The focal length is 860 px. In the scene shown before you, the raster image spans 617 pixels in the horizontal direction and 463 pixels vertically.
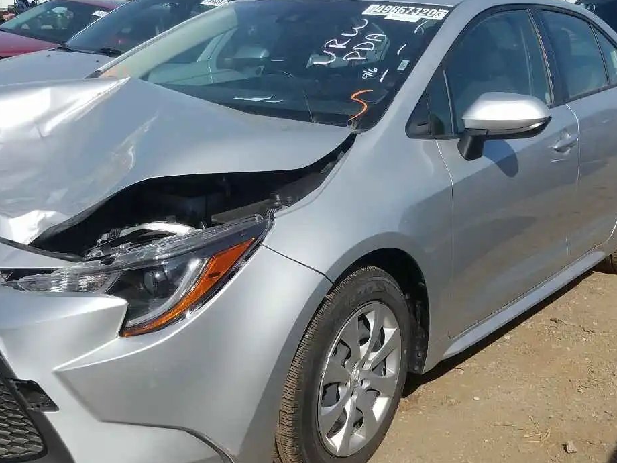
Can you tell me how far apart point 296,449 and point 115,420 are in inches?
25.3

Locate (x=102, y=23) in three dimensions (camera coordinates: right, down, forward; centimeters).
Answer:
(-196, -198, 813)

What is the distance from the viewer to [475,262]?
3.49m

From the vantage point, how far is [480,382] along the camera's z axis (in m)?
3.94

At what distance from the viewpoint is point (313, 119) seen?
3243 millimetres

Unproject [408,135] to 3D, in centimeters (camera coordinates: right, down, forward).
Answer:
(37, -36, 321)

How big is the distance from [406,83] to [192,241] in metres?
1.22

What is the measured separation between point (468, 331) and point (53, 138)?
1.83m

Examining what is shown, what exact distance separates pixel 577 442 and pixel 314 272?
1503 mm

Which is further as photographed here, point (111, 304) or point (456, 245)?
point (456, 245)

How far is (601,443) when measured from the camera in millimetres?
3476

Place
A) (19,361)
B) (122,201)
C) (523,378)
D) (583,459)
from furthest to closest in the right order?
1. (523,378)
2. (583,459)
3. (122,201)
4. (19,361)

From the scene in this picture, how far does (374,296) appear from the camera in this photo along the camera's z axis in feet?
9.69

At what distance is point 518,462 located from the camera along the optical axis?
331 centimetres

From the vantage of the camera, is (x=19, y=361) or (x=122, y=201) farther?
(x=122, y=201)

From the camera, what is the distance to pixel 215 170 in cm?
267

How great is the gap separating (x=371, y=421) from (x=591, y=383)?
1.39 meters

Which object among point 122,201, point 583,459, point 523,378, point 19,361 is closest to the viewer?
point 19,361

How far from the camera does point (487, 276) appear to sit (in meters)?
3.62

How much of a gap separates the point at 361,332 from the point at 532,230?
1.27m

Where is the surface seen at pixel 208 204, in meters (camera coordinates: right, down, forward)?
(-0.33, -0.09, 2.83)

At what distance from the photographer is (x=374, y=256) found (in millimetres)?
2989
